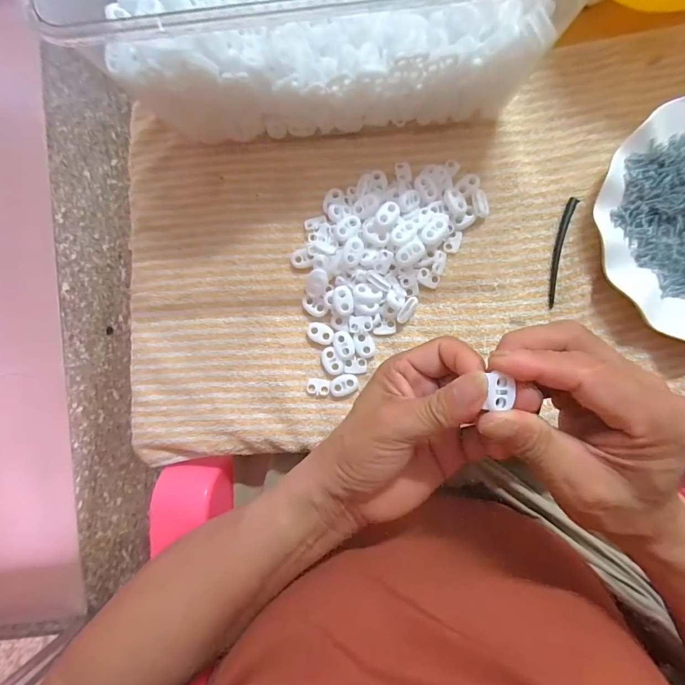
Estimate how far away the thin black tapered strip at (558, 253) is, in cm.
31.0
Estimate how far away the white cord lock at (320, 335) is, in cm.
31.5
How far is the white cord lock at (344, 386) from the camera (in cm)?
31.1
